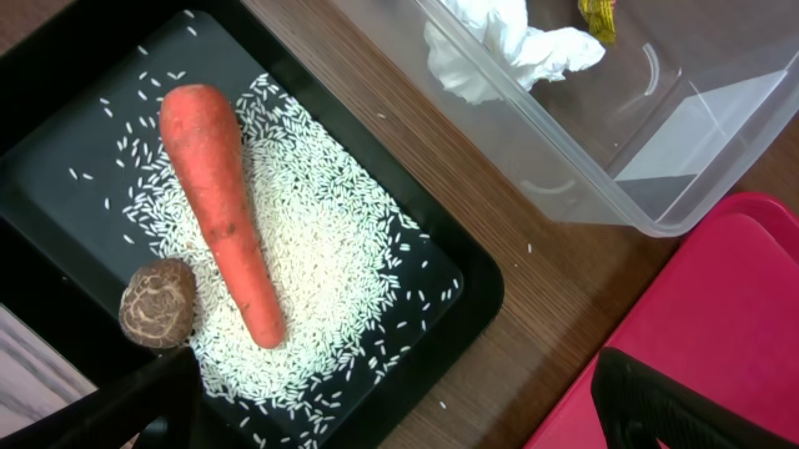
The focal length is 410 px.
Calculate the end-effector-frame translation, excluding approach, that aligns the gripper with the white tissue. -> 0.079 metres right and 0.059 metres up should do it.
Check the distance from my fingertips to the black tray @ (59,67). -> The black tray is 0.251 metres away.
Is the white tissue beyond where the jaws end up after a 0.5 metres advance along their pointing direction? -> no
